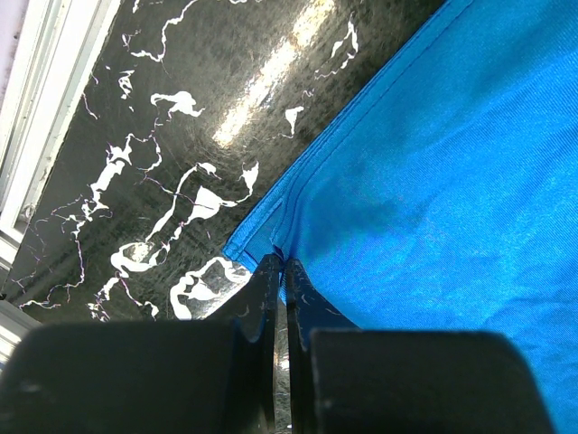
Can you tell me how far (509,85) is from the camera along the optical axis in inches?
4.40

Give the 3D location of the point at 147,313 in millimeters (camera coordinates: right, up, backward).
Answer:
(-94, -61, -230)

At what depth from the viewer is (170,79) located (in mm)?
143

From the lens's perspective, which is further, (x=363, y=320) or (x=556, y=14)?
(x=363, y=320)

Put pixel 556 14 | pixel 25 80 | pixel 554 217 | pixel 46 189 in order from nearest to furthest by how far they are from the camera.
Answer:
pixel 556 14, pixel 554 217, pixel 46 189, pixel 25 80

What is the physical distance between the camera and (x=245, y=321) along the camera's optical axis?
3.16 inches

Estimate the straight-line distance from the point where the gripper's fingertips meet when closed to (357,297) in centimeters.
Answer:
4.6

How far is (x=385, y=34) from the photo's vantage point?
0.12m

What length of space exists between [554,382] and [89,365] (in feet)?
0.73

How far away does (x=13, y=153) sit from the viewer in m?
0.25

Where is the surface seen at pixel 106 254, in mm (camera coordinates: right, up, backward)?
(-110, -20, -208)

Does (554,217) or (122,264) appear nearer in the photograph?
(554,217)

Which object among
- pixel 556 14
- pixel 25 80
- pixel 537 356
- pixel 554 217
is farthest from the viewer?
pixel 25 80

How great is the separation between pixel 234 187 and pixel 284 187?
0.99 inches

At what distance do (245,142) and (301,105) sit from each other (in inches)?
1.15

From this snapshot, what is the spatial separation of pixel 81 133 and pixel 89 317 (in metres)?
0.14

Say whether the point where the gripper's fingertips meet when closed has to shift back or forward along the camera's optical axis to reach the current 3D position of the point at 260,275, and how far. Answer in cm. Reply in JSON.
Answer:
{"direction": "back", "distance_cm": 3.2}

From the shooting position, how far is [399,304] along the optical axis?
0.560 feet

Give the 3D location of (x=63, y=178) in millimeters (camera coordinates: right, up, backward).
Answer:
(-119, 22, -184)

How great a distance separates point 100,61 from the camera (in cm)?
14.5

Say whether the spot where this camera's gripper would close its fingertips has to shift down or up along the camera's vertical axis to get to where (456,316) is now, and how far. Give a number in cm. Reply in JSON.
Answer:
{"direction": "down", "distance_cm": 2.7}

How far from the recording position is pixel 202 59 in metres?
0.14

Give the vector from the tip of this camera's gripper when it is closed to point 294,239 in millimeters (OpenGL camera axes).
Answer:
(4, 11, -9)

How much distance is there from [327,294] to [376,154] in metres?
0.07

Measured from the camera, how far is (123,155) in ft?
0.55

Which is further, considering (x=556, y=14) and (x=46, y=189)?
(x=46, y=189)
